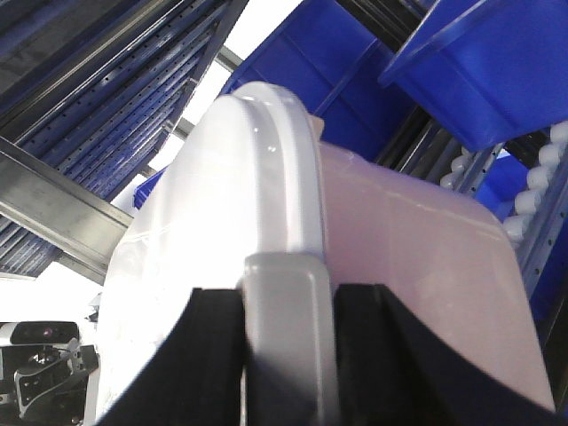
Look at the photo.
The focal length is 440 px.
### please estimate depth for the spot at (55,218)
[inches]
18.0 in

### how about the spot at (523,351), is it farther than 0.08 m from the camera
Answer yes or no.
Yes

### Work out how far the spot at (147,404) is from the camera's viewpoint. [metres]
0.068 m

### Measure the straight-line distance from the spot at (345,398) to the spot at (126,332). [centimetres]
16.5 cm

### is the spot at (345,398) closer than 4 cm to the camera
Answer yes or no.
No

